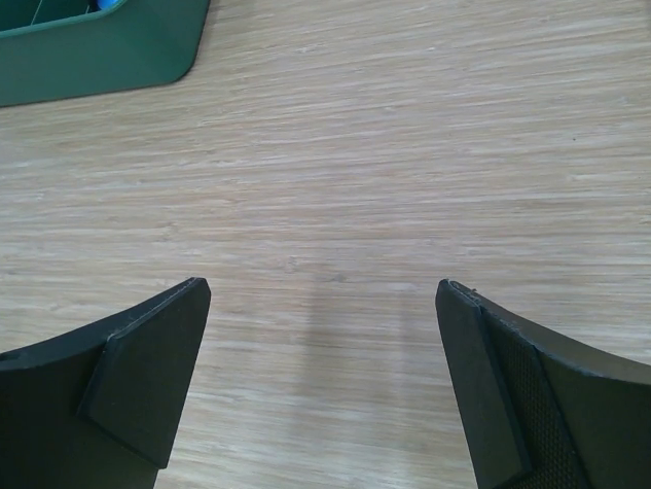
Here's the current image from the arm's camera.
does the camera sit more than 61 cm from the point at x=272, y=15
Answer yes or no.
No
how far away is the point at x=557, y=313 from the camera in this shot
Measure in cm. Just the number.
21.3
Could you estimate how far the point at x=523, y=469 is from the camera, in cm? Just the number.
8.5
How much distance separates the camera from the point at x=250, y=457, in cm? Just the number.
23.3
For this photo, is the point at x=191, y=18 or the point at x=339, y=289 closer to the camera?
point at x=339, y=289
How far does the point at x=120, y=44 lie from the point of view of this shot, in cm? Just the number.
31.2
